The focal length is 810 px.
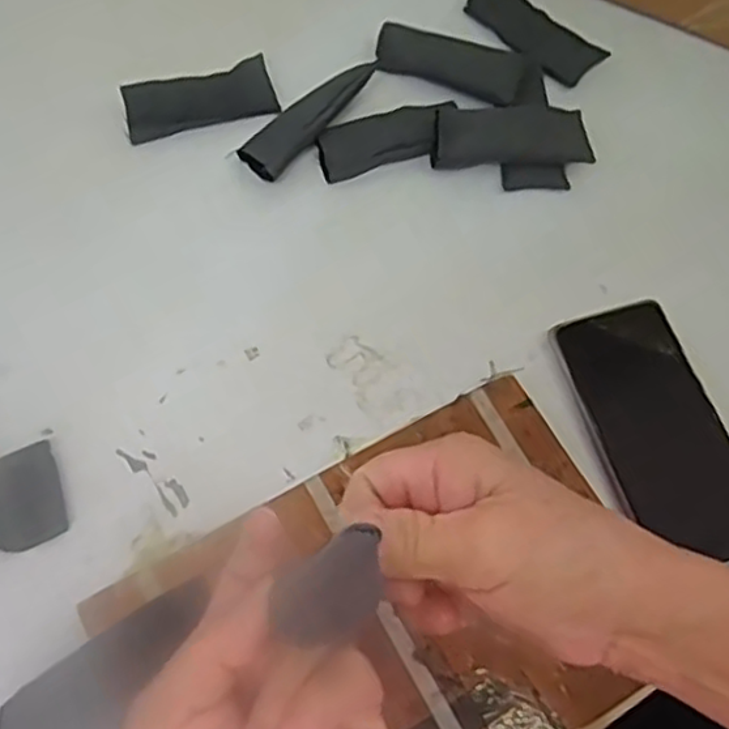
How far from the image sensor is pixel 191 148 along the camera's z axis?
551 millimetres

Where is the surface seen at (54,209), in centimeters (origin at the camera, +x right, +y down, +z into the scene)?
(-20.6, -10.3, 53.2)

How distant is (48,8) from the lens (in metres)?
0.59

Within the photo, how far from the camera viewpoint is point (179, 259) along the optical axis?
20.41 inches

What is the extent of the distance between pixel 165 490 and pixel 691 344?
0.33m

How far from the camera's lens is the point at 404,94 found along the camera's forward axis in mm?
565

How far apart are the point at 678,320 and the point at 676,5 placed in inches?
9.89

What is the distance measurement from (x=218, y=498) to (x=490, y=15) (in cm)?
40.8

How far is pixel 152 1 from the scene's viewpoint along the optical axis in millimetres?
602

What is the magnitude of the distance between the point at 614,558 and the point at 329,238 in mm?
324

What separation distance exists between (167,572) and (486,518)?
0.23m

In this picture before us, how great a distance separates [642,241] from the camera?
1.789ft

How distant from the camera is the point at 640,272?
1.750 ft

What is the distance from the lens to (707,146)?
0.56 metres

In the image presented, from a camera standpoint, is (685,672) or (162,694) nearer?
(162,694)

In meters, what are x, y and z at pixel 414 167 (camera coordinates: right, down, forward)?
(0.034, -0.134, 0.551)

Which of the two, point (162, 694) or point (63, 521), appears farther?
point (63, 521)

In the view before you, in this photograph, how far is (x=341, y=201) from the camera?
1.777 ft

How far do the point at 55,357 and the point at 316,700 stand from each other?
0.32 metres

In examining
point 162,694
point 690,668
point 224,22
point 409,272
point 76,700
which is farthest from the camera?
point 224,22

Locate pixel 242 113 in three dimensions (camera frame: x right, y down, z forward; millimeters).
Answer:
(-85, -175, 560)

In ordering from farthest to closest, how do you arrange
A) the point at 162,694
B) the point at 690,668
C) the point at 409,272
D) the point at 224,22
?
the point at 224,22 > the point at 409,272 > the point at 690,668 > the point at 162,694

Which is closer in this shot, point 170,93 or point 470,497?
point 470,497
